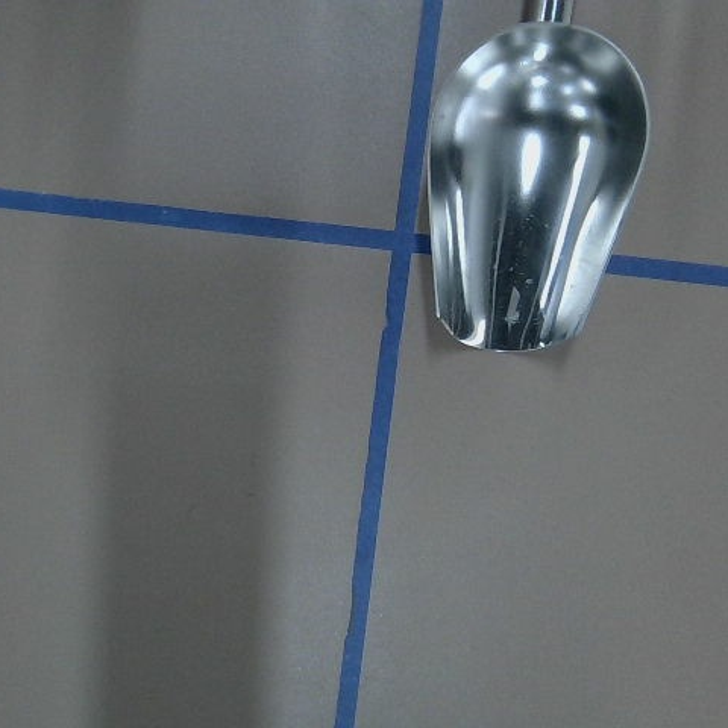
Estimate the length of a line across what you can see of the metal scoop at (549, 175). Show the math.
Real span: about 9.3 cm
Edge pixels: (429, 175), (637, 175)
Span in the image = 637 - 429 = 208 px
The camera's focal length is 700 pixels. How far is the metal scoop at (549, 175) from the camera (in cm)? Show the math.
Distance from the camera = focal length * real span / span in the image = 700 * 9.3 / 208 = 31.3 cm
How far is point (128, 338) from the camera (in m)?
0.366
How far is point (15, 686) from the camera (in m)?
0.372
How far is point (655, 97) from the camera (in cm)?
35.1
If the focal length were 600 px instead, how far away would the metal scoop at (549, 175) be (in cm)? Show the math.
Distance from the camera = focal length * real span / span in the image = 600 * 9.3 / 208 = 26.8 cm
